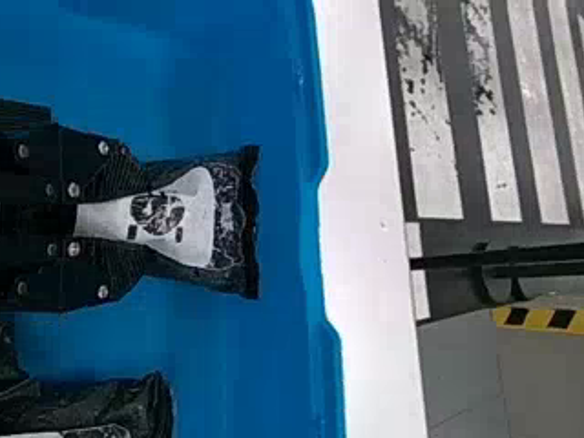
measured depth of the spot at pixel x=336, y=165 (m): 0.34
which farther the spot at pixel x=490, y=154 vs the spot at pixel x=19, y=108: spot at pixel x=490, y=154
the spot at pixel x=42, y=134 → the spot at pixel x=490, y=154 length (m): 2.55
range to the spot at pixel x=462, y=336 (m): 1.84
the spot at pixel x=444, y=73 z distance from camera (m): 2.13
camera range to the spot at pixel x=550, y=329 (m): 1.87
range to the spot at pixel x=42, y=134 (m): 0.12
est. distance the spot at pixel x=462, y=336 to the spot at pixel x=19, y=108 (m): 1.99
